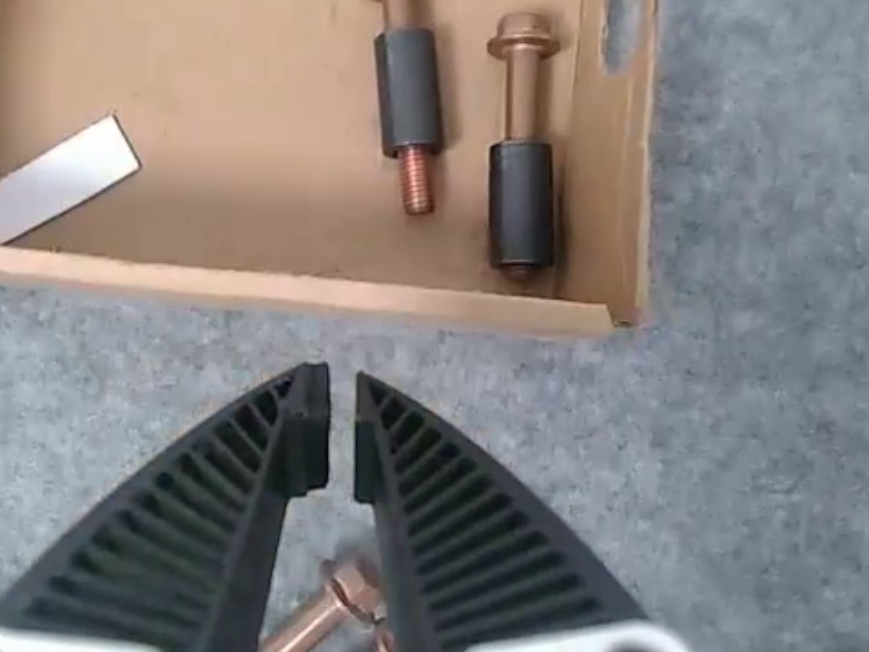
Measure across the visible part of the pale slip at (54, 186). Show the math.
Real span ≈ 1.8 cm
Opposite edges: (36, 156), (68, 209)
Apparent span = sqrt((68 - 36)^2 + (209 - 156)^2) = 62 px
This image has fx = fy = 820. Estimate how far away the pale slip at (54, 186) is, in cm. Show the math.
Depth = focal length * real span / apparent span = 820 * 1.8 / 62 = 23.8 cm
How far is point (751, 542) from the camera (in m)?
0.228
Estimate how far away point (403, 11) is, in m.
0.232
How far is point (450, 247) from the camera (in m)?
0.238
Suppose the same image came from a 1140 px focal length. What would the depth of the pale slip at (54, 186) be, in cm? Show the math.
Depth = focal length * real span / apparent span = 1140 * 1.8 / 62 = 33.1 cm
